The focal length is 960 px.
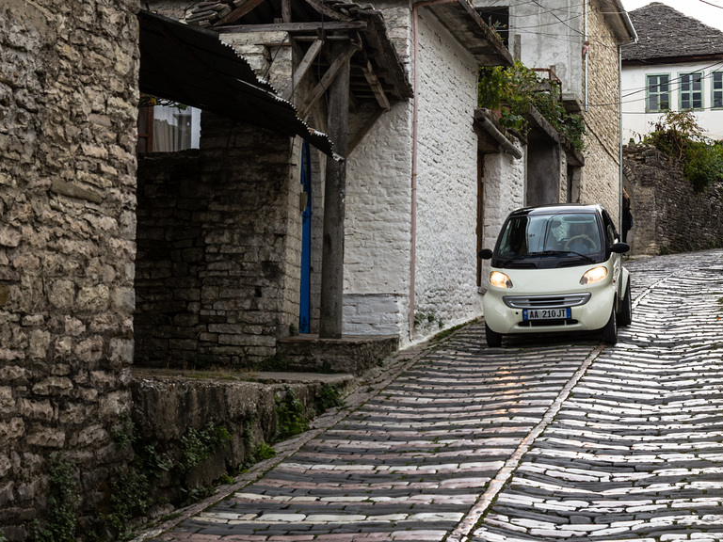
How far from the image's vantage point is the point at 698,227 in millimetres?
30120

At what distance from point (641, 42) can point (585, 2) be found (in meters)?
13.1

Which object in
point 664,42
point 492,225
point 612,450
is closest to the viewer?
point 612,450

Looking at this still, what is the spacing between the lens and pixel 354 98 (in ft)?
44.5

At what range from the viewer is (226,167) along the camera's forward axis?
11247mm

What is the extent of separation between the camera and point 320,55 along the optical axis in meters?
11.7

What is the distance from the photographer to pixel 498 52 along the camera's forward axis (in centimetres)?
1644

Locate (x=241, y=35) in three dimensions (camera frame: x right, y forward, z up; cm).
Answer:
(-140, 1126, 275)

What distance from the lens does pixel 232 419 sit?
7611 mm

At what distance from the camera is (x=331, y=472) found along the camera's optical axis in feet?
24.1

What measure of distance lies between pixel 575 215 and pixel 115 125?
802 centimetres

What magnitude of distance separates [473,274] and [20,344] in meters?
12.0

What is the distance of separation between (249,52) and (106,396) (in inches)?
236

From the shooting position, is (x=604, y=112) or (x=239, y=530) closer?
(x=239, y=530)

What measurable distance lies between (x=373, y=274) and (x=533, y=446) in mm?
6132

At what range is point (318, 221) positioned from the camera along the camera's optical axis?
12.7 meters

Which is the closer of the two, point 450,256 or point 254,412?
point 254,412

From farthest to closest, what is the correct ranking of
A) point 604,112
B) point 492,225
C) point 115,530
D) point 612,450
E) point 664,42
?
point 664,42 > point 604,112 > point 492,225 > point 612,450 > point 115,530

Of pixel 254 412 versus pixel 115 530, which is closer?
pixel 115 530

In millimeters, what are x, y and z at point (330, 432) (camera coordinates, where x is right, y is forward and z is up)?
(-275, 8652, -1452)

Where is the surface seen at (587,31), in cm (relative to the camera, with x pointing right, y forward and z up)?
(593, 2498, 627)

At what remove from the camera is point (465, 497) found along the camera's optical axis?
20.9ft

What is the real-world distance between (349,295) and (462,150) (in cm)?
421
